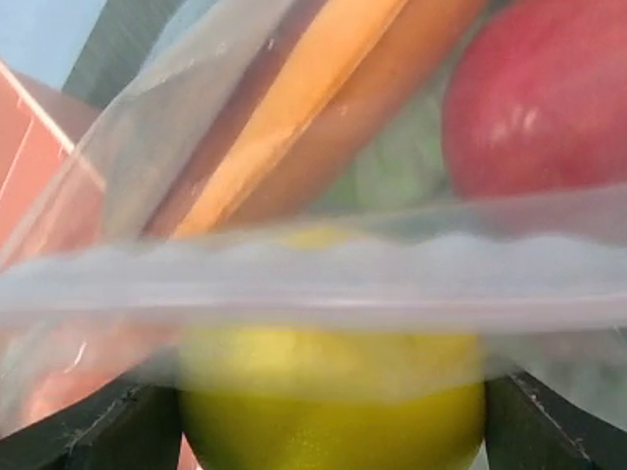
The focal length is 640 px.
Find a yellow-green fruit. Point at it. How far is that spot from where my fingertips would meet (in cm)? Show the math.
Where the fingertips would meet: pixel (338, 368), depth ≈ 14.9 cm
Yellow-green fruit: pixel (324, 430), depth ≈ 11.8 cm
Ahead = object depth − fingertip depth = 11.8 − 14.9 = -3.1 cm
Right of the fingertips ≈ -0.2 cm
Down from the fingertips ≈ 0.8 cm
Distance = √(ahead² + right² + down²) = √((-3.1)² + (-0.2)² + 0.8²) = 3.2 cm
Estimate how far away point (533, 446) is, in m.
0.112
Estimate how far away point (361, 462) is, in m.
0.120
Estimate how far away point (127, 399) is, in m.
0.110
